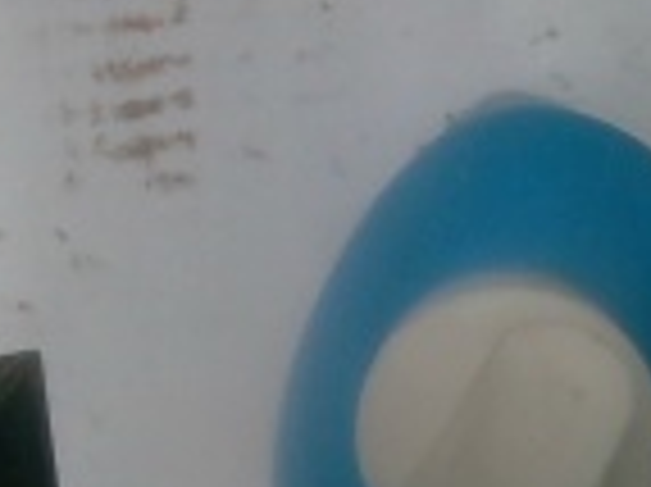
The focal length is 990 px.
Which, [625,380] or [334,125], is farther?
[334,125]

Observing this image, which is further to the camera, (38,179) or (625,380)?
(38,179)

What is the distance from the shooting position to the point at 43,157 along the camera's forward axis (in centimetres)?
30.5

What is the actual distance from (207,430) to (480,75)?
0.135 metres

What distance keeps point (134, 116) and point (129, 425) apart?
0.095 metres

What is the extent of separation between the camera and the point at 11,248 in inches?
12.18

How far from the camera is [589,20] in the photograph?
28.3cm

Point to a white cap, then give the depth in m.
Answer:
[507,434], 0.095 m

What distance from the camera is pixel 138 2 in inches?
11.73

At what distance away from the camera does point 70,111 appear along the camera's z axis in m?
0.303

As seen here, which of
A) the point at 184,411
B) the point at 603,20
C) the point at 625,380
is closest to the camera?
the point at 625,380

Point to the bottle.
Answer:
(507,188)

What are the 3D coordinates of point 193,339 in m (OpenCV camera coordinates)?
(-0.040, 0.030, 0.305)

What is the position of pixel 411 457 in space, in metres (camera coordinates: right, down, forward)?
(0.009, 0.022, 0.099)

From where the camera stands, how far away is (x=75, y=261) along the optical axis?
1.008 feet

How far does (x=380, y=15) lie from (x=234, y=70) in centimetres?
4.5

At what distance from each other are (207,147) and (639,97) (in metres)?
0.127

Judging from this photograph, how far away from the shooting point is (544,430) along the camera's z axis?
94mm

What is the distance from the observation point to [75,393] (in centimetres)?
31.1
